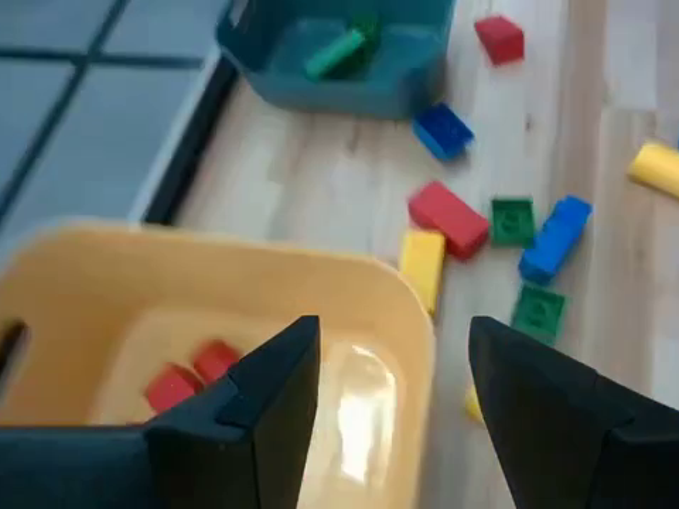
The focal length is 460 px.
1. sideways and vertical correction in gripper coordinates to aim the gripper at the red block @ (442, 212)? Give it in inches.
2.2 inches right; 1.3 inches down
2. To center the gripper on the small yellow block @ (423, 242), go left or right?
Right
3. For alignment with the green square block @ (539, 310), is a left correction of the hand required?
No
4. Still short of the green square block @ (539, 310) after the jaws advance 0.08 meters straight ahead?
Yes
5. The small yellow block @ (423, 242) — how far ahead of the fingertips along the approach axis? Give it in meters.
0.234 meters
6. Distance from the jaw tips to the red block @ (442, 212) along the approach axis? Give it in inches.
9.8 inches
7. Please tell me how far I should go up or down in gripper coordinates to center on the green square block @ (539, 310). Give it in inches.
3.6 inches down
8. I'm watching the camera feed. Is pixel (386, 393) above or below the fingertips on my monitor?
Below
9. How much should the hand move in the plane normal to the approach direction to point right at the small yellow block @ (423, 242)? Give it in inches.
1.6 inches right; 2.0 inches down
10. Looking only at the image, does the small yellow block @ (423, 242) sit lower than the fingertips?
No
